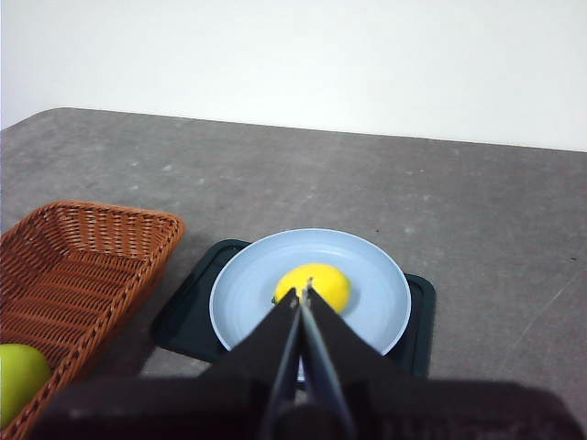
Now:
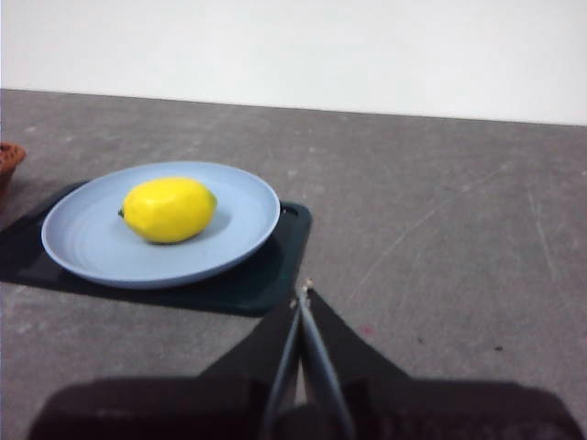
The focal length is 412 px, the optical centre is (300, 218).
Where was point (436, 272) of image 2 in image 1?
[567, 374]
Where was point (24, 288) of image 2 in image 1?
[197, 362]
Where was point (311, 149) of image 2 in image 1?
[425, 197]
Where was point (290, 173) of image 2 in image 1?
[407, 231]
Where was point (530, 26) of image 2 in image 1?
out of view
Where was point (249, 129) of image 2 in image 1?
[360, 168]
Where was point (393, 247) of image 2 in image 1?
[522, 337]
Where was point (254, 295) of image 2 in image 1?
hidden
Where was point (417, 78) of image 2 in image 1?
[540, 110]
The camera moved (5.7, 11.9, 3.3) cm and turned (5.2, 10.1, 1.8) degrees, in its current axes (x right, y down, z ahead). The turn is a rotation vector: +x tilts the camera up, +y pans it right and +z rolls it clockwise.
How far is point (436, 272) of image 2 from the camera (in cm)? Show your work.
Same point in image 1: (567, 374)
Lens distortion: small
Corrected for the turn = (567, 374) rotated by (-5.2, -10.1, -1.8) degrees = (486, 394)
Shift in y = 394 - 272 = 122 px
Pixels from centre = 394 - 218 = 176 px
Depth = (focal length * move down - pixels from centre * move ahead) / shift = (412 * 11.9 - 176 * 3.3) / 122 = (4902.8 - 580.8) / 122 = 4322 / 122 = 35.4 cm
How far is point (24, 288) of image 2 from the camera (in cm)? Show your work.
Same point in image 1: (197, 362)
Lens distortion: small
Corrected for the turn = (197, 362) rotated by (-5.2, -10.1, -1.8) degrees = (115, 421)
Shift in y = 421 - 288 = 133 px
Pixels from centre = 421 - 218 = 203 px
Depth = (focal length * move down - pixels from centre * move ahead) / shift = (412 * 11.9 - 203 * 3.3) / 133 = (4902.8 - 669.9) / 133 = 4232.9 / 133 = 31.8 cm
